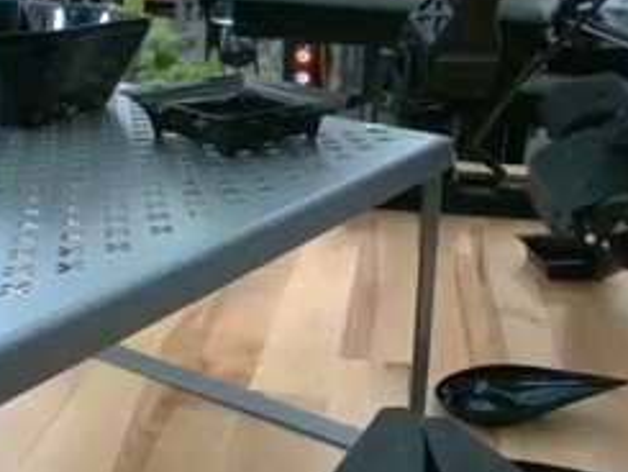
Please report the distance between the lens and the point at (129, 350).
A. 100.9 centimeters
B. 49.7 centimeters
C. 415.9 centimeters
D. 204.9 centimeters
B
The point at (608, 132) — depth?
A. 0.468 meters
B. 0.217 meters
A
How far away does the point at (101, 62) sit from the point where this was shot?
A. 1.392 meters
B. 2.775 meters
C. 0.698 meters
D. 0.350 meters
D
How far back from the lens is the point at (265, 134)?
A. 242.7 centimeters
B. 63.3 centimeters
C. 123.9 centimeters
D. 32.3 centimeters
D
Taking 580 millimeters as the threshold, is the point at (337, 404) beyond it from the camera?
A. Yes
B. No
B
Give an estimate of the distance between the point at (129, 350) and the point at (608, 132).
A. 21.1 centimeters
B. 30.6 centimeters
B
